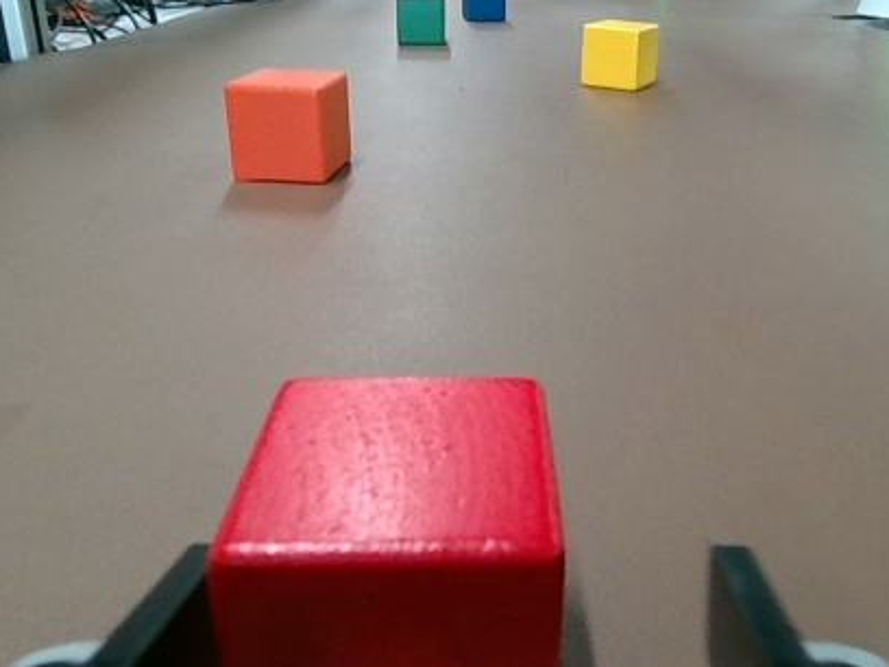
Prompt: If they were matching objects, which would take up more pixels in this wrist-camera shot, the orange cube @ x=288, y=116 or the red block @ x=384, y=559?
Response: the red block

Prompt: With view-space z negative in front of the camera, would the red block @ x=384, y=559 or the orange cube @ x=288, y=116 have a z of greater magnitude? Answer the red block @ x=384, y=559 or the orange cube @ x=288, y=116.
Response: the orange cube

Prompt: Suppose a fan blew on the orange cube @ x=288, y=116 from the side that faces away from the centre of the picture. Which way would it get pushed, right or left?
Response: right

